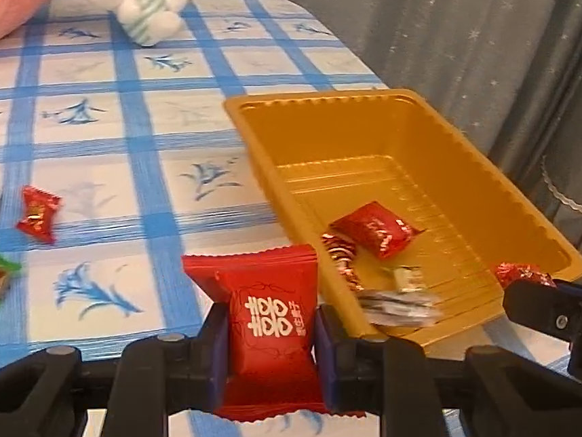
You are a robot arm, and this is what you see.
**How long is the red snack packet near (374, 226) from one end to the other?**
Around 5.1 cm.

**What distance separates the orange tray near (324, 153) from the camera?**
Around 49.0 cm.

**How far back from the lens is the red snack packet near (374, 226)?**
Around 39.1 cm.

